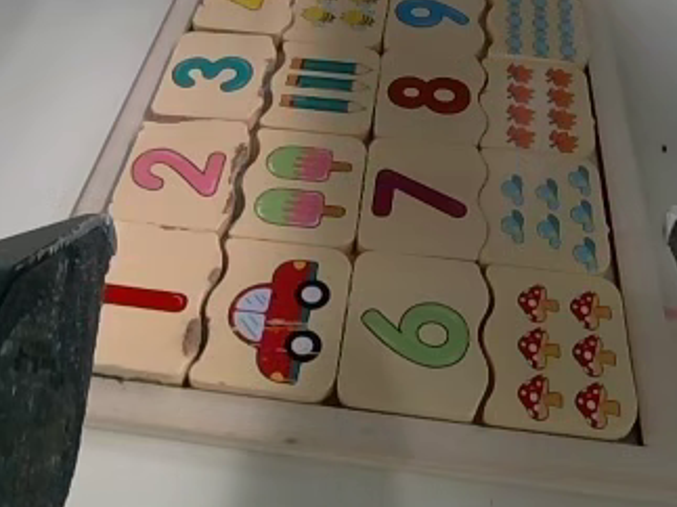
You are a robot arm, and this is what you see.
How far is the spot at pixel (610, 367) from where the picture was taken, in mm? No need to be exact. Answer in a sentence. The camera sees the spot at pixel (610, 367) at a depth of 167 millimetres.
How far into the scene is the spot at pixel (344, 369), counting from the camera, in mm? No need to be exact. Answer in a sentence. The distance from the camera to the spot at pixel (344, 369) is 165 millimetres.
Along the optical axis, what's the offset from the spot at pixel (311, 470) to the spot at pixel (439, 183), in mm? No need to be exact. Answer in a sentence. Compared with the spot at pixel (311, 470), the spot at pixel (439, 183) is farther from the lens by 43 millimetres.
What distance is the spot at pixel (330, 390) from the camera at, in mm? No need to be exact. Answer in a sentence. From the viewpoint of this photo, the spot at pixel (330, 390) is 162 millimetres away.
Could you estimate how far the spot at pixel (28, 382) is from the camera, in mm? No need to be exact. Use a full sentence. The distance from the camera to the spot at pixel (28, 382) comes out to 75 millimetres.
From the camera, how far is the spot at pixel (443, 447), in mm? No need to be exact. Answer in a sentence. Along the camera's viewing axis, the spot at pixel (443, 447) is 156 millimetres out.
